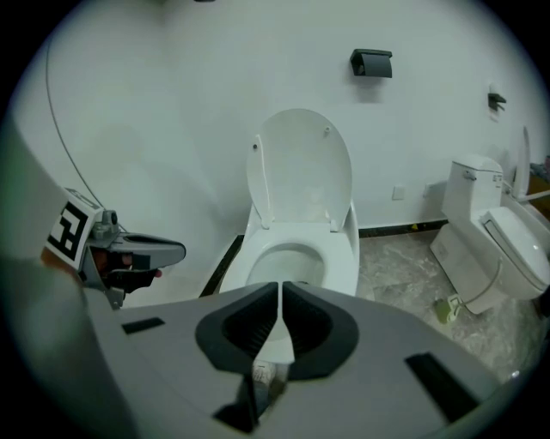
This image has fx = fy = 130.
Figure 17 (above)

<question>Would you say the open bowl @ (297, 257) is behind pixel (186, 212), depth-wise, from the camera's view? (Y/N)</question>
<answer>N</answer>
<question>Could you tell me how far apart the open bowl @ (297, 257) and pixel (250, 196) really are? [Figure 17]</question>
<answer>roughly 57.3 cm</answer>
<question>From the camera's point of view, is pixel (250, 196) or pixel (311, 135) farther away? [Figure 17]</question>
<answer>pixel (250, 196)</answer>
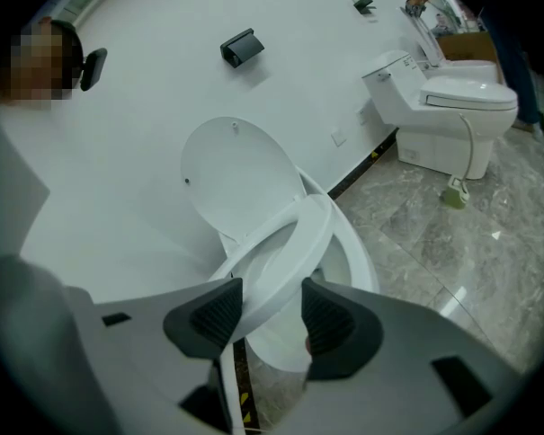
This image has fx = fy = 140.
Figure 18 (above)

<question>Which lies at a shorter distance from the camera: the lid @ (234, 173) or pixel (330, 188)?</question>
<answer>the lid @ (234, 173)</answer>
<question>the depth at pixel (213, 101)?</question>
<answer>roughly 49.9 cm</answer>
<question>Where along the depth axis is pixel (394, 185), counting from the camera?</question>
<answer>roughly 65.3 cm</answer>
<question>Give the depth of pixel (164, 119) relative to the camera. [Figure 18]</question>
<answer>roughly 47.8 cm</answer>
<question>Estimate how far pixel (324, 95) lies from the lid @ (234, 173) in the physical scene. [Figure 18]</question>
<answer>roughly 70.1 cm</answer>
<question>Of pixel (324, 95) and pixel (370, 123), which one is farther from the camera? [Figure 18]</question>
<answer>pixel (370, 123)</answer>
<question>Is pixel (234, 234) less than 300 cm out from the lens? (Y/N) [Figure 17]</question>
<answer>Y</answer>
